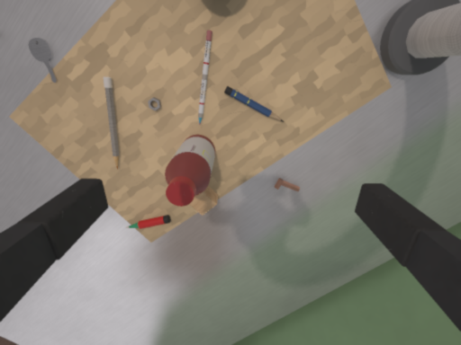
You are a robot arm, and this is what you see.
**Question:** Is the target, the marker at (151, 222), left or right of where the fingers are?
**Answer:** left

**Question:** What planar nudge makes the fingers point straight at the pencil at (251, 103), in centimeters?
**Answer:** right: 2.7, up: 0.9

**Question:** Does the end effector need a leftward or rightward shift to align with the bottle at (189, 170)?
**Answer:** left

**Question:** right shift needed to reach the nut at (150, 103)? True or false?
**Answer:** False.

**Question:** I'm aiming for the pen at (204, 75): left or right from here?
**Answer:** left

**Question:** Depth estimate for the surface at (40, 177), please. [centimeters] Digits only.
**Answer:** 38.7

